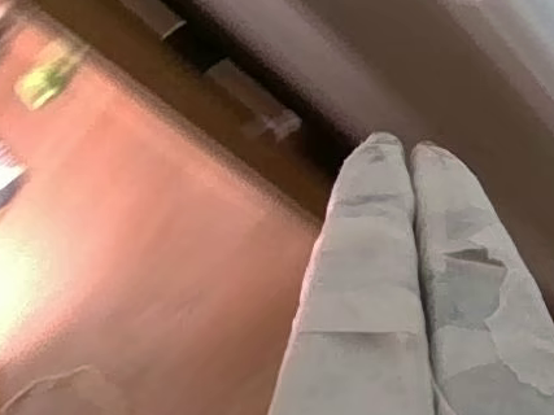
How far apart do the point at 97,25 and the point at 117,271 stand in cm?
126.2

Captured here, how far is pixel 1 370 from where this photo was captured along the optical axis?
2034mm

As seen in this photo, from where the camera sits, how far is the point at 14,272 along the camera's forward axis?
7.482 feet

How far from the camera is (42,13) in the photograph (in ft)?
2.273

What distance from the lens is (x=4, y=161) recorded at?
2.779 metres

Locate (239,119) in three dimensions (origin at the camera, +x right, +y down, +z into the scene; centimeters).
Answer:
(-3.4, -8.5, 82.0)

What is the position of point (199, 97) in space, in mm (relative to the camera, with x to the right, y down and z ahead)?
(-71, -103, 791)

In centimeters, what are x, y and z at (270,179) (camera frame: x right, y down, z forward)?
(-0.4, -2.8, 84.9)

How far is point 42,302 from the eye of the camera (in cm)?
208.9

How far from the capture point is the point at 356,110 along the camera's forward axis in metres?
0.779

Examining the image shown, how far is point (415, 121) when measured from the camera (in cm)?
76.2

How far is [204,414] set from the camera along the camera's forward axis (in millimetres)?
1475

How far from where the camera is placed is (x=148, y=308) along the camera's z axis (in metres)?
1.765
